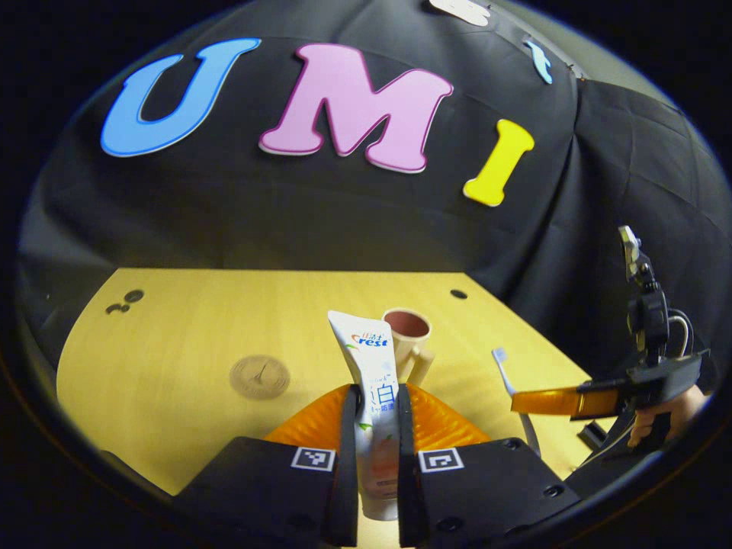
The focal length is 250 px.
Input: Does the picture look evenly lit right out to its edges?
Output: No, the corners fall away into black around a rounded wide-angle view.
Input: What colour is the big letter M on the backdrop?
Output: Pink, with a darker purple-pink edge
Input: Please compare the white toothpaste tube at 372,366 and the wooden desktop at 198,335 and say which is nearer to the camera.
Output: white toothpaste tube
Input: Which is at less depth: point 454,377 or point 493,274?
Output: point 454,377
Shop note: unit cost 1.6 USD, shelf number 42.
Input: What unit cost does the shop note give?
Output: 1.6 USD
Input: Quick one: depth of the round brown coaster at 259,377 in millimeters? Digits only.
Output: 301
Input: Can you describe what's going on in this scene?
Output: A gripper with orange fingers is holding a tube upright over a light wooden table, with a mug just behind it. Another gripper reaches in from the right near a toothbrush. Dark fabric hangs behind the table with big colourful letters on it.
